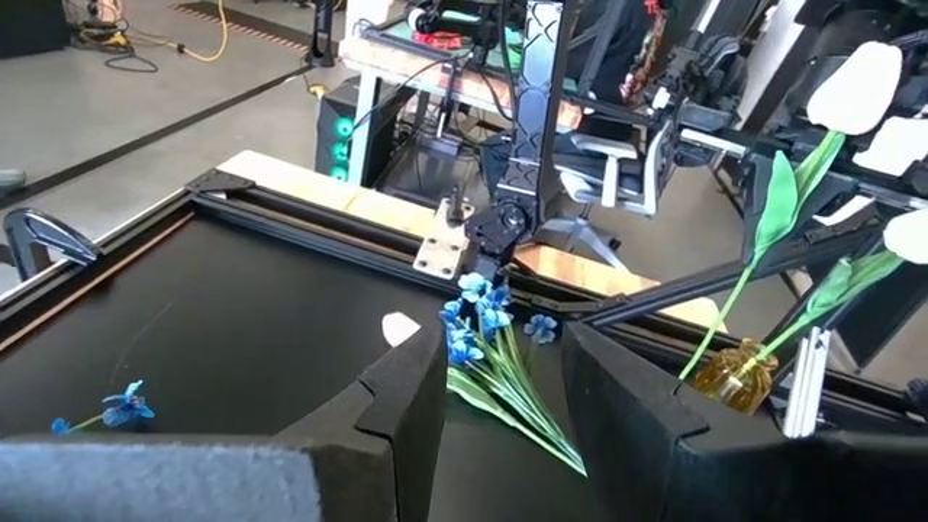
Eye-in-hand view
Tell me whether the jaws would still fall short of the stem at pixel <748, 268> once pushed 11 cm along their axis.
yes

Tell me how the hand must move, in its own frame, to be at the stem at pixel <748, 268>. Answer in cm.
right: 20.2, then down: 6.7, then forward: 23.4

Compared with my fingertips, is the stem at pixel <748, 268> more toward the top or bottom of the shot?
top

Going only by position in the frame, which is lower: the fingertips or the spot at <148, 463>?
the spot at <148, 463>

